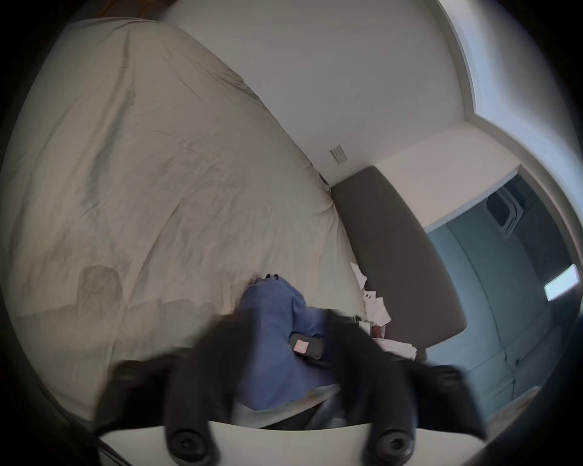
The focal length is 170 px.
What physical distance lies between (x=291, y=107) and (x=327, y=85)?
321 mm

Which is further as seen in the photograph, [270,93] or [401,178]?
[401,178]

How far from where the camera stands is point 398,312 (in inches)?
29.68

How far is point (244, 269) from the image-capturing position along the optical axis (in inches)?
9.88

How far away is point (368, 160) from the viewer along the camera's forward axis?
1.45 meters

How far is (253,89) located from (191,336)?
1.39 m

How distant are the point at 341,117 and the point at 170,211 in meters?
1.42

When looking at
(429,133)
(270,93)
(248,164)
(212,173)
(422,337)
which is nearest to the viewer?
(212,173)

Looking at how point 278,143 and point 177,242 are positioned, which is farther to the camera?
point 278,143

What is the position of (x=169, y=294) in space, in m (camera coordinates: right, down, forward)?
(-0.124, 0.061, 0.140)

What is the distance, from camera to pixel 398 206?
41.87 inches

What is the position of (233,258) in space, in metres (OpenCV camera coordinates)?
(-0.086, 0.036, 0.243)

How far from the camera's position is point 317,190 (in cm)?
105.1

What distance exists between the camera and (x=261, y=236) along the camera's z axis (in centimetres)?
33.1

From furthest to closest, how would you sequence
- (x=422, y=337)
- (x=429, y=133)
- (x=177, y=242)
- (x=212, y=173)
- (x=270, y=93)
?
(x=429, y=133) > (x=270, y=93) > (x=422, y=337) > (x=212, y=173) > (x=177, y=242)

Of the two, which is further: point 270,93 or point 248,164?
point 270,93

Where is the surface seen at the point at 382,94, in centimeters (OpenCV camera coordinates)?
(72.8, -111.9, 95.9)

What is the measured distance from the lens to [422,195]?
41.14 inches

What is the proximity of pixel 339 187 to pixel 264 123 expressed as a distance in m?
0.97

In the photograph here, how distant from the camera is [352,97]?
1004 millimetres

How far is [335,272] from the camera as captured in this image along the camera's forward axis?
62.1cm

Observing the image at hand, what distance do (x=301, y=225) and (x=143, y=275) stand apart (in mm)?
458

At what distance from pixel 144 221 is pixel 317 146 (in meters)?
1.44
